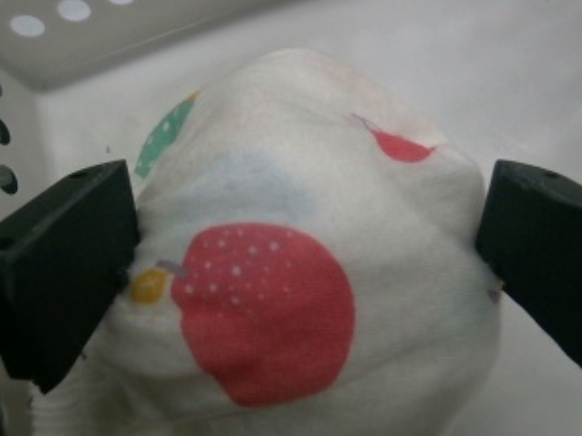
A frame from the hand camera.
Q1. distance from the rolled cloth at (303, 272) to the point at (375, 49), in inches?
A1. Approx. 3.5 inches

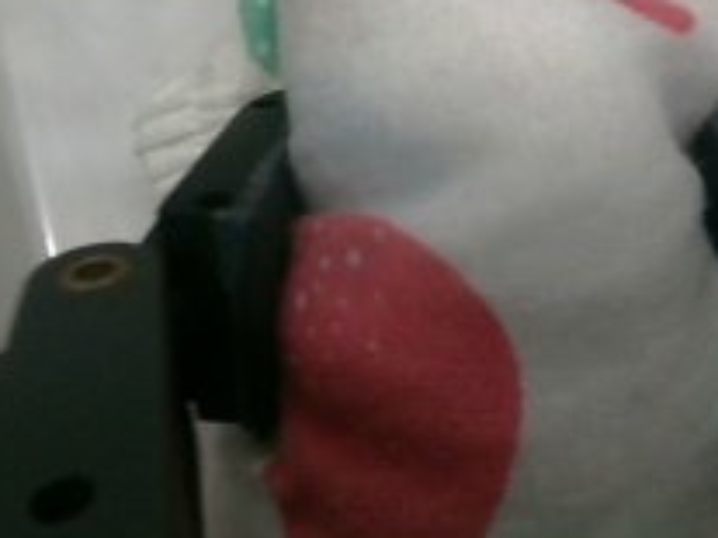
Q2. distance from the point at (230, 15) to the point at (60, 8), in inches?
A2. Approx. 1.2 inches

